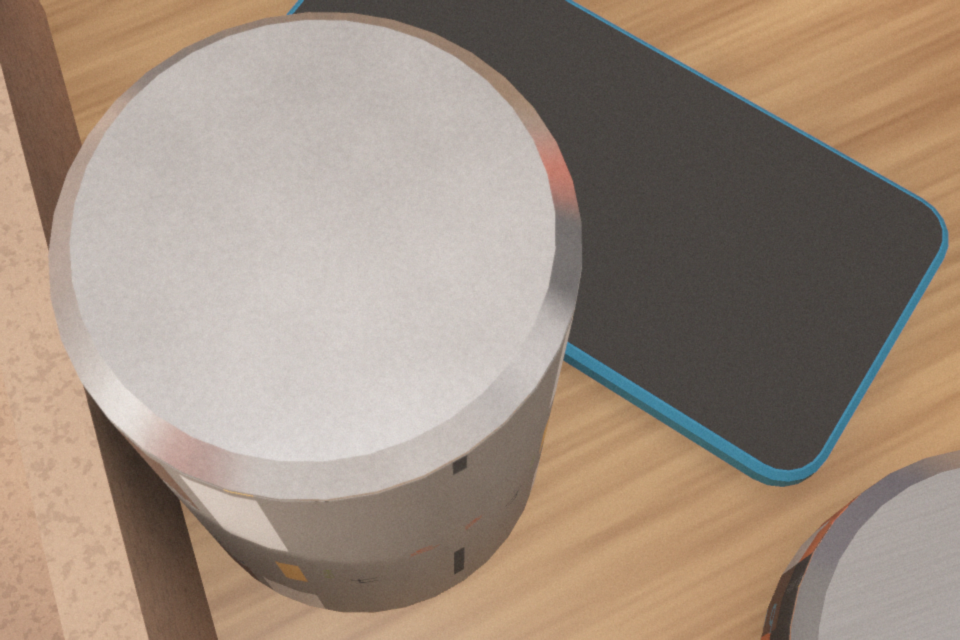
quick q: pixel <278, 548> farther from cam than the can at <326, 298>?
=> yes
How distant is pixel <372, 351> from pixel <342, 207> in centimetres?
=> ~2.1 cm
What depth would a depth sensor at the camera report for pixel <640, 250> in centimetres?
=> ~28.9 cm
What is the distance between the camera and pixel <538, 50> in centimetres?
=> ~30.7 cm
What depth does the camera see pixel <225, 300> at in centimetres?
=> ~17.4 cm
